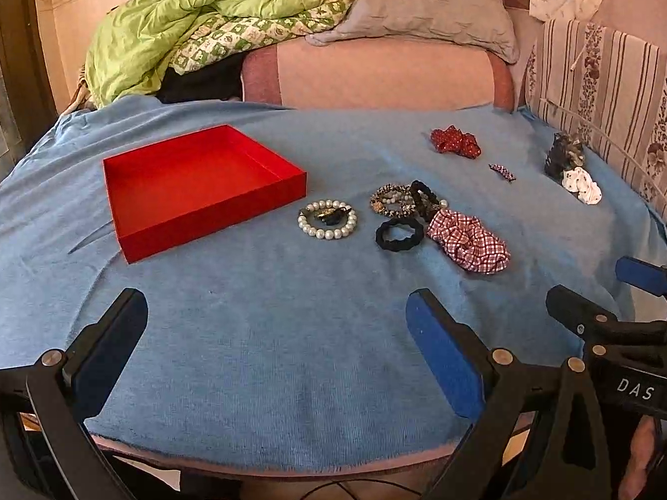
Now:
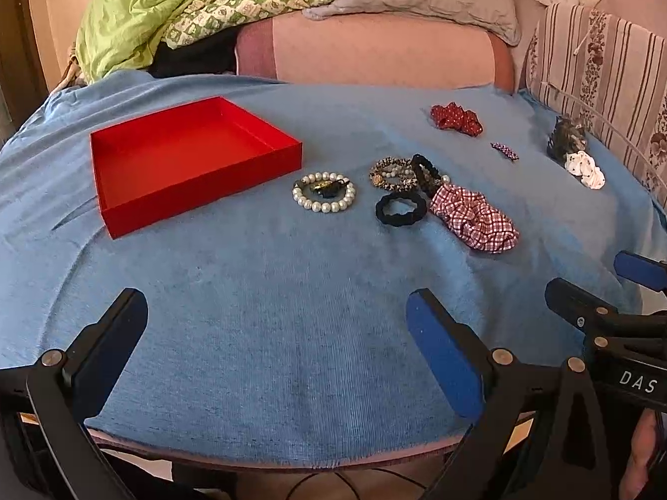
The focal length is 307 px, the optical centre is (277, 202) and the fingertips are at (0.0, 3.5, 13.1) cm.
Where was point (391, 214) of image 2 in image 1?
[390, 239]
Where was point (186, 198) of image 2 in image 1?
[198, 225]
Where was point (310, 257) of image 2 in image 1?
[315, 283]
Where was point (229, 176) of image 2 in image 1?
[238, 205]
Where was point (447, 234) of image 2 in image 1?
[443, 257]
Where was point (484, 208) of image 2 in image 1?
[478, 231]
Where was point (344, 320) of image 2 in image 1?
[347, 341]
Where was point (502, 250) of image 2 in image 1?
[495, 271]
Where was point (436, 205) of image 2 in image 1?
[432, 230]
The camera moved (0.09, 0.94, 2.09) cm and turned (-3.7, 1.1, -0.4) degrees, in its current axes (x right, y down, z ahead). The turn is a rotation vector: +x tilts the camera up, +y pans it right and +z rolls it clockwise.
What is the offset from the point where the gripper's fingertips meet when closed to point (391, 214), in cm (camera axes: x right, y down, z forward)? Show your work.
In image 1: (390, 239)
Lens distortion: small
Without the rotation = (390, 239) rotated by (3.7, -1.1, 0.4) degrees = (383, 220)
Disparity in x = 383 − 391 = -8 px, too small to triangulate
Estimated depth ≈ 29.4 cm
Right of the camera ≈ 11.5 cm
Down from the camera ≈ 1.2 cm
Offset = (right, down, depth) − fingertips = (11.5, 1.2, 29.4) − (0.0, 3.5, 13.1) = (11.5, -2.3, 16.3) cm
Between the fingers? no
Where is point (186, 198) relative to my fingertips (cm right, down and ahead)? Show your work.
In image 1: (198, 225)
Lens distortion: small
Without the rotation = (198, 225) rotated by (3.7, -1.1, 0.4) degrees = (192, 205)
Disparity in y = 205 − 198 = 7 px, too small to triangulate
Estimated depth ≈ 30.5 cm
Right of the camera ≈ -9.3 cm
Down from the camera ≈ -0.4 cm
Offset = (right, down, depth) − fingertips = (-9.3, -0.4, 30.5) − (0.0, 3.5, 13.1) = (-9.3, -3.9, 17.4) cm
Between the fingers? no
